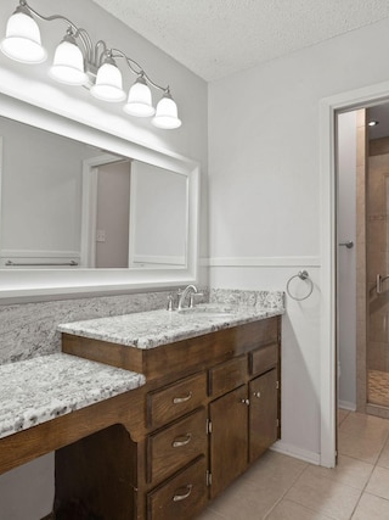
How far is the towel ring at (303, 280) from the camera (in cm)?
214.8
